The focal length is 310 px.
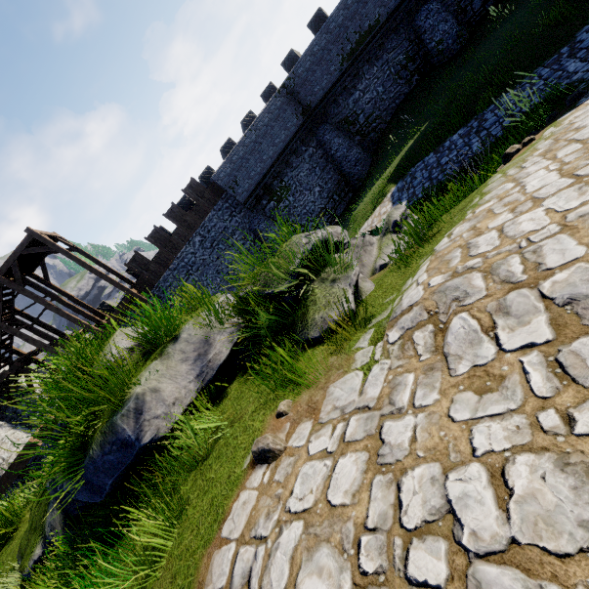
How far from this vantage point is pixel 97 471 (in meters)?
3.61

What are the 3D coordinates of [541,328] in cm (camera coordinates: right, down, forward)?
(135, 19, 171)

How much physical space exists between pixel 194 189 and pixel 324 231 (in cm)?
1851

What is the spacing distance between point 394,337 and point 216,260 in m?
20.2

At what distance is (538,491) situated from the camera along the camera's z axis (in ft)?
3.77

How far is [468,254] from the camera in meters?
2.71

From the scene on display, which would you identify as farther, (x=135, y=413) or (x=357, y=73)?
(x=357, y=73)

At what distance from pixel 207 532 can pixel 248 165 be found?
21.8 metres

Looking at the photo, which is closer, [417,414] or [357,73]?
[417,414]

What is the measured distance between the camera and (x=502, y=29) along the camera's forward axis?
591 inches

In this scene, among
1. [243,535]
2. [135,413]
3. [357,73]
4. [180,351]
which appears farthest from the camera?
[357,73]

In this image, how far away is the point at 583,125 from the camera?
151 inches

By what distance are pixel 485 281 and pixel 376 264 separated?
3.66 meters

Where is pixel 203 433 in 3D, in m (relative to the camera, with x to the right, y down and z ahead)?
(-1.03, 1.57, 3.52)

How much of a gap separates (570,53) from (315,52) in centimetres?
1508

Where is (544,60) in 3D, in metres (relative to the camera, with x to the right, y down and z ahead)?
(8.08, -7.58, 10.26)

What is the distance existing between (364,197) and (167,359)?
53.6 feet

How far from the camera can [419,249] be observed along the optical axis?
4.35 m

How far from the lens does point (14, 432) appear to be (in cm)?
1655

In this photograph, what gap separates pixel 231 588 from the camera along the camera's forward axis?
73.3 inches

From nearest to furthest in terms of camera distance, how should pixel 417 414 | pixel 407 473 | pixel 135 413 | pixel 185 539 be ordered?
pixel 407 473 < pixel 417 414 < pixel 185 539 < pixel 135 413

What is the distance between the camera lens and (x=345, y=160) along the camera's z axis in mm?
22953
